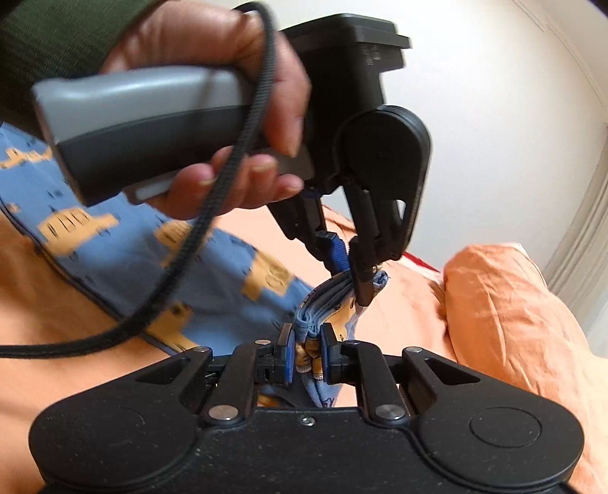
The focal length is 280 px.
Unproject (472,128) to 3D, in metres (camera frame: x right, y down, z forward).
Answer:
(0.929, -0.775, 1.283)

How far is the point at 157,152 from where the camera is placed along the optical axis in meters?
0.075

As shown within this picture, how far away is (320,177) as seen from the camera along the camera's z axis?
0.154 m

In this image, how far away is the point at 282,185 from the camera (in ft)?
0.406

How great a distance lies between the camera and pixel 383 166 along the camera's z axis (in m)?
0.131

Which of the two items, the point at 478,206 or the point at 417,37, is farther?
the point at 478,206

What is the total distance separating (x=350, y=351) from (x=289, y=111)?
9.3 cm

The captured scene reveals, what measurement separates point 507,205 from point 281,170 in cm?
187.7

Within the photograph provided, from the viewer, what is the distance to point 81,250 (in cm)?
16.3

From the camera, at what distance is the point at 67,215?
17.5 cm

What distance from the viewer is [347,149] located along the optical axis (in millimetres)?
136

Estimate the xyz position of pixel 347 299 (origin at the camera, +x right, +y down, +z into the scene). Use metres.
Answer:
(0.028, 0.025, 0.206)

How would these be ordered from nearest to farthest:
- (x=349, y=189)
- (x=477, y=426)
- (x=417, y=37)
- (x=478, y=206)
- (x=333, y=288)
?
(x=477, y=426) → (x=349, y=189) → (x=333, y=288) → (x=417, y=37) → (x=478, y=206)

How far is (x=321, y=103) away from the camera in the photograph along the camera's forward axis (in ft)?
0.400

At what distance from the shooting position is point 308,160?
14.7 centimetres

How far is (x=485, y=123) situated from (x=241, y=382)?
5.879 feet

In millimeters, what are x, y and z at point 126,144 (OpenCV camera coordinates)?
(-54, -35, 66)

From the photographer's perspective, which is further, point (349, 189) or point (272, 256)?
point (272, 256)

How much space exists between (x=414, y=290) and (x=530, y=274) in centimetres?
20.8

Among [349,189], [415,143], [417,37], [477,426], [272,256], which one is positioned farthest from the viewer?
[417,37]

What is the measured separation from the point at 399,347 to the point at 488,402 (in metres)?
0.256

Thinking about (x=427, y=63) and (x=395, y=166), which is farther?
(x=427, y=63)

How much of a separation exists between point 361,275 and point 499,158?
1.716 meters
